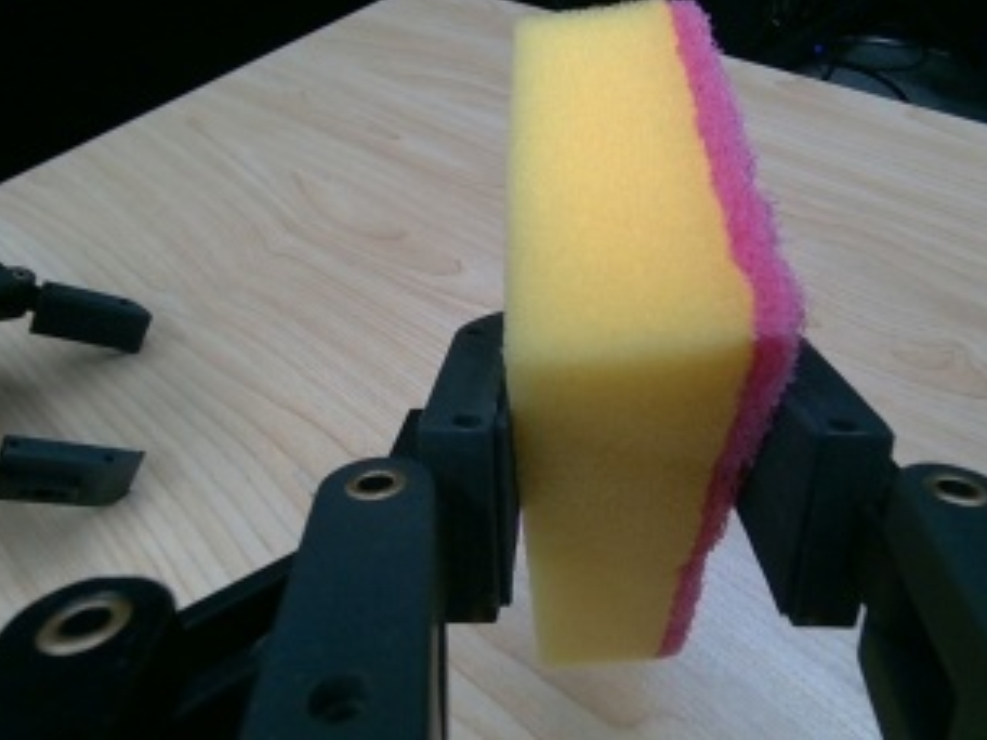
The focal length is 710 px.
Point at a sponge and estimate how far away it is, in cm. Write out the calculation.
Pixel: (650, 287)
Edges: (508, 332), (797, 332)
Apparent size = 797 - 508 = 289 px
Actual size ≈ 2.9 cm
Depth = focal length * actual size / apparent size = 710 * 2.9 / 289 = 7.1 cm
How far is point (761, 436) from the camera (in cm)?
8.2
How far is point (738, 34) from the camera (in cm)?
143.0
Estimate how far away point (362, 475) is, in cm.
7.2
